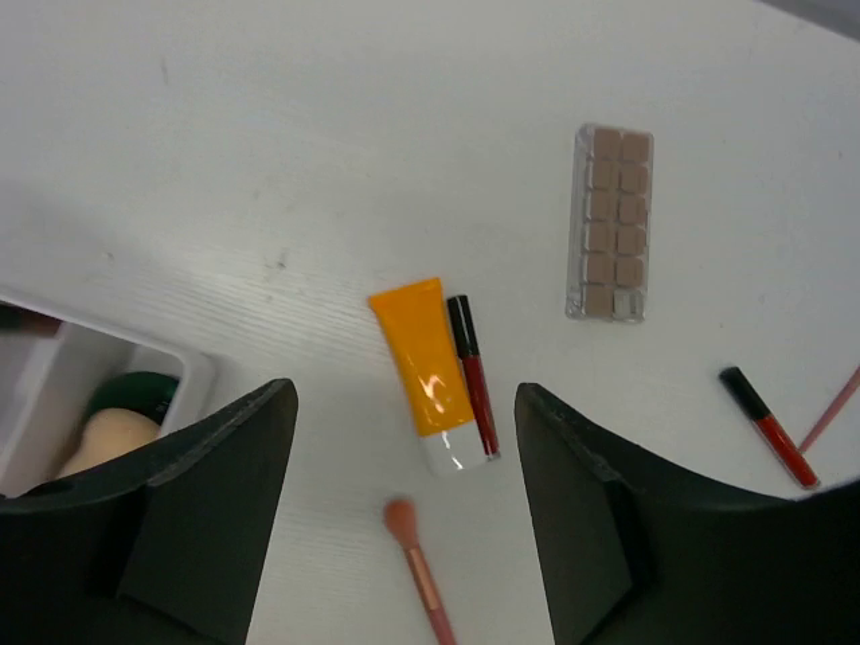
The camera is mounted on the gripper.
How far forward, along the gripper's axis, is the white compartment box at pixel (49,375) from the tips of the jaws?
approx. 36 mm

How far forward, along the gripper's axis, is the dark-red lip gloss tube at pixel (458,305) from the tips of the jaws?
approx. 132 mm

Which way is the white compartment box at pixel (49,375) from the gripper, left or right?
left

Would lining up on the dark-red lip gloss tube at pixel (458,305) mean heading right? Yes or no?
yes

